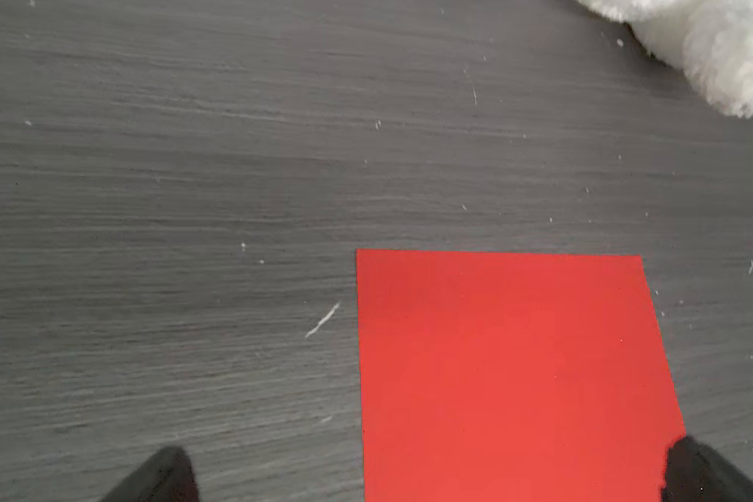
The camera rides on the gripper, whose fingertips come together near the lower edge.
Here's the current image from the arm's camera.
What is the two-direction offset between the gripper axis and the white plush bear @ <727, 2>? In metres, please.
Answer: 0.226m to the right / 0.039m up
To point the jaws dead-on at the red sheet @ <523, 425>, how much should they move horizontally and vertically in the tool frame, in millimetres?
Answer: 56mm to the right / 150mm down
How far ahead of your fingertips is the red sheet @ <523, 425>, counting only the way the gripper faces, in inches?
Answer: Approximately 5.3in
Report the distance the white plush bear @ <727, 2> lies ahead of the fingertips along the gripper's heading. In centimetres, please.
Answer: Approximately 33.1cm
